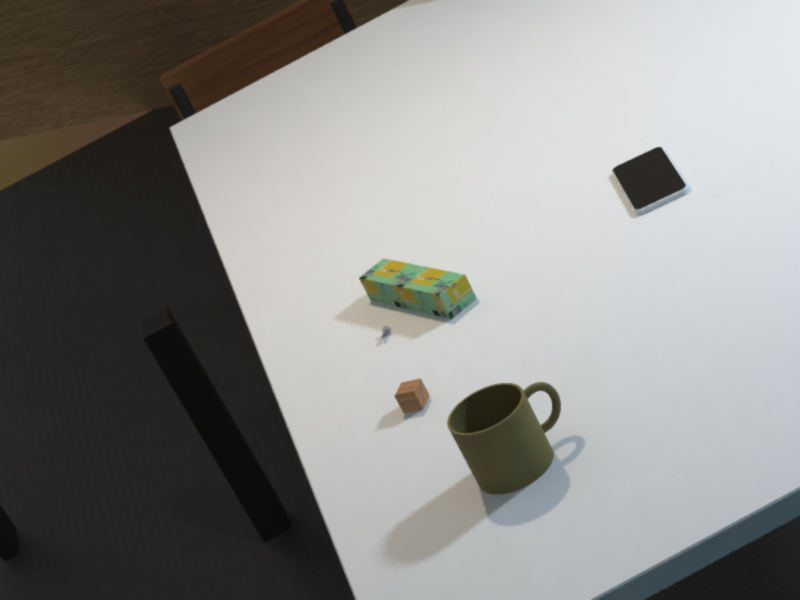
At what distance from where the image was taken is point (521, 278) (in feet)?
8.492

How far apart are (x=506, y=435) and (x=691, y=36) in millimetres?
1074

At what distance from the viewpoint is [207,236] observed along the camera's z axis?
18.735 ft

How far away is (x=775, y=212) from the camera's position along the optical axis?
243.9 cm

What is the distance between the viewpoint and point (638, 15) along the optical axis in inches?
125.13

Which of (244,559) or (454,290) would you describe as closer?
(454,290)

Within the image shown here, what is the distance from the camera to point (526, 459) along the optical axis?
2.159 meters

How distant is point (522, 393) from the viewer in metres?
2.167

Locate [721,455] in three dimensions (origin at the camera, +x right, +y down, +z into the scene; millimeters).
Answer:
(328, 159, 2057)

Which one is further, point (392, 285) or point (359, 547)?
point (392, 285)

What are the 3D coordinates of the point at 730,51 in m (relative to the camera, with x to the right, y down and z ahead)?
(0.476, -0.358, 2.903)

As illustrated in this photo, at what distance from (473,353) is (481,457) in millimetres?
335

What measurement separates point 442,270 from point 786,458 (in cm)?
72.3

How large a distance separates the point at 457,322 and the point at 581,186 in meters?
0.309

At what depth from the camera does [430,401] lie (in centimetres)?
242.0

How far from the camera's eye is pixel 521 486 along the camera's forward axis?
216.8 centimetres

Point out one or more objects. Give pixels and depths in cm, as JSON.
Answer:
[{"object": "box", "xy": [418, 288], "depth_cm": 260.3}, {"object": "mug", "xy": [504, 435], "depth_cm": 214.0}]

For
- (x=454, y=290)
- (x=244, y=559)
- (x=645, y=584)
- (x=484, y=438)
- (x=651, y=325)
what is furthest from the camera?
(x=244, y=559)
